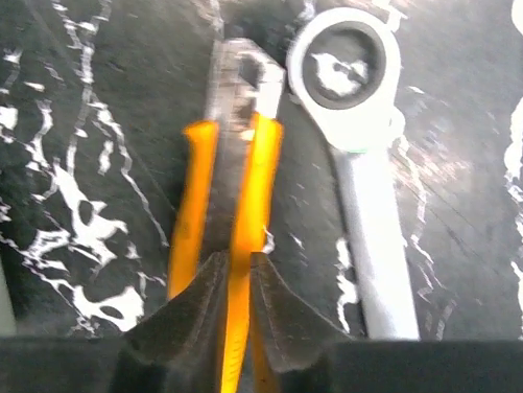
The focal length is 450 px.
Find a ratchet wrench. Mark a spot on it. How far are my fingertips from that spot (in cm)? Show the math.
Where the fingertips would meet: pixel (218, 258), depth ≈ 14.9 cm
Ratchet wrench: pixel (357, 116), depth ≈ 14.1 cm
Ahead = object depth - fingertip depth = 14.1 - 14.9 = -0.8 cm
Right of the fingertips ≈ 4.3 cm
Down from the fingertips ≈ -4.5 cm
Total distance = √(ahead² + right² + down²) = √((-0.8)² + 4.3² + (-4.5)²) = 6.3 cm
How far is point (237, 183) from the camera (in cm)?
14.3
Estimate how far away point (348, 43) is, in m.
0.139
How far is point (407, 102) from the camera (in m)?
0.144
